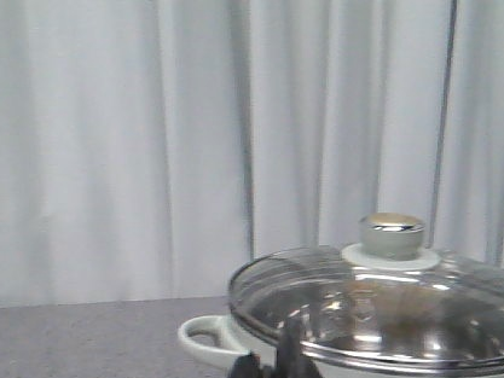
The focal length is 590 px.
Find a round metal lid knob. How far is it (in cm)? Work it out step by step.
Pixel: (392, 236)
Edge pixels: (360, 231), (422, 241)
Apparent span = √((422 − 360)² + (241 − 231)²) = 63 px
Physical span ≈ 4.3 cm
Distance = focal length × physical span / apparent span = 590 × 4.3 / 63 = 40.3 cm
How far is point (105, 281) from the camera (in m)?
0.820
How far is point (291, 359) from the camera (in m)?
0.119
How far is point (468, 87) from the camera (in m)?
0.863
